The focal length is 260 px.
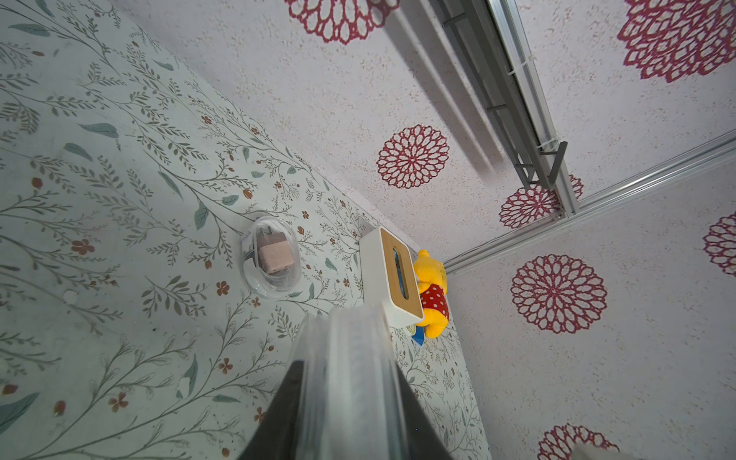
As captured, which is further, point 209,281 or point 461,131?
point 461,131

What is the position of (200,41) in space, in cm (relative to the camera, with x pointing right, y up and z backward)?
(-24.6, 28.9, -42.3)

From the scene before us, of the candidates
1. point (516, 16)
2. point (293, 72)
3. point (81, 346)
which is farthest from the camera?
point (293, 72)

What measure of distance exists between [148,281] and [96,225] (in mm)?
66

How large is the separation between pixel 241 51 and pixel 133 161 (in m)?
0.264

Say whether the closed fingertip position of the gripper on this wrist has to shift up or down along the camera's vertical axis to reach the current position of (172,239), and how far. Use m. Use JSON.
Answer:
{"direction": "up", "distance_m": 0.038}

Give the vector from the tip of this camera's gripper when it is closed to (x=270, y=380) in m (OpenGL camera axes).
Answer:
(-0.090, -0.112, -0.198)

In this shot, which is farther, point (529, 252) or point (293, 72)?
point (529, 252)

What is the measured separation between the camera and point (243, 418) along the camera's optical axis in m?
0.257

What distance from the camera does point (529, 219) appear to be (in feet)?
2.565

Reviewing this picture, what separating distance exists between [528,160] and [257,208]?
1.699ft

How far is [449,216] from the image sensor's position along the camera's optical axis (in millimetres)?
761

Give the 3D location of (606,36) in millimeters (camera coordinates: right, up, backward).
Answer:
(432, 302, -432)

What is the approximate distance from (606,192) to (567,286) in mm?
258

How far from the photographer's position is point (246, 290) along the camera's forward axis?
320 millimetres

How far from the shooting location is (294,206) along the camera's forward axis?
459mm

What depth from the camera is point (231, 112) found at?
1.467ft

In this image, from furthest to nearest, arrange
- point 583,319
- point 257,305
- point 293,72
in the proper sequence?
point 583,319 > point 293,72 > point 257,305

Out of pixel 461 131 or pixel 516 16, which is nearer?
pixel 516 16

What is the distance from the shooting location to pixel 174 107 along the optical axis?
0.363m

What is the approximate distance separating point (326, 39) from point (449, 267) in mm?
769

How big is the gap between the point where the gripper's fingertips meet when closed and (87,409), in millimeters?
226

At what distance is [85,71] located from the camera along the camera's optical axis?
29.3 centimetres

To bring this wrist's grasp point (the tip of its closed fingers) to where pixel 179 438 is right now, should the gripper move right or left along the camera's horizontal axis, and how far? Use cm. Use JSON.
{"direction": "left", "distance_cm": 14.4}

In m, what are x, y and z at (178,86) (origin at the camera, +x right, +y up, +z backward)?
(-0.257, 0.199, -0.385)

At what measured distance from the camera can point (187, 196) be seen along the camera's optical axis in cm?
31.8

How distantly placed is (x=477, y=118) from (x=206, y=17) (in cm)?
52.0
